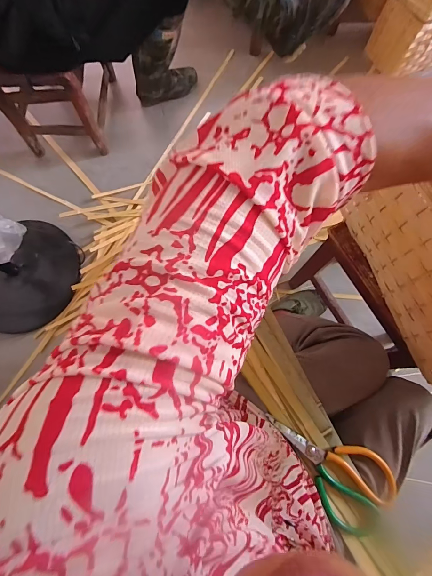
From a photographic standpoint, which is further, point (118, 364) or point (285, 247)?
point (285, 247)

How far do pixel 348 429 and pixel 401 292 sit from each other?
238 millimetres

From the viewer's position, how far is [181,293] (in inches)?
5.21

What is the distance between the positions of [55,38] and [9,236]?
19.39 inches

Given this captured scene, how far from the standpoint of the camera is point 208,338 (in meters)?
0.134

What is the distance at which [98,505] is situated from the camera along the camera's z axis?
0.105 meters

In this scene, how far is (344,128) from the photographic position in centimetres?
14.8

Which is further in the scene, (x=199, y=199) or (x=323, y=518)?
(x=323, y=518)

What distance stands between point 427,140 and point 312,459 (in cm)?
41.8

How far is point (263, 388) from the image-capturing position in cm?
46.5

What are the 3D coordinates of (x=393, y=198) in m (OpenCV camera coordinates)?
(0.267, -0.135, 0.461)

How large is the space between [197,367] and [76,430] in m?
0.050

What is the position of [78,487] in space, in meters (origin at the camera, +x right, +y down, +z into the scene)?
(-0.047, 0.068, 0.105)

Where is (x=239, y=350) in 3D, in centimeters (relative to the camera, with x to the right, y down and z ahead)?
(1.2, 3.3, 16.0)

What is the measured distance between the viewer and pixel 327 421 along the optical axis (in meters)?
0.450

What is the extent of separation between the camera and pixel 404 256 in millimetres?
473

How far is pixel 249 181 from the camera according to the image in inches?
5.63

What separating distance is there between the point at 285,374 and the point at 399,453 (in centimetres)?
19.1

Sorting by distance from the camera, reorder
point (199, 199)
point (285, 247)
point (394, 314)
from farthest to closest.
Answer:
point (394, 314)
point (285, 247)
point (199, 199)

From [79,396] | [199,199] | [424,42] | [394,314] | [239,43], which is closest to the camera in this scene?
[79,396]

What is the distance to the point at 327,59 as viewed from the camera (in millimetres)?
1346

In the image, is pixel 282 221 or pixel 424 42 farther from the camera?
pixel 424 42

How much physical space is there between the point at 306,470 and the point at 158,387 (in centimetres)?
40.6
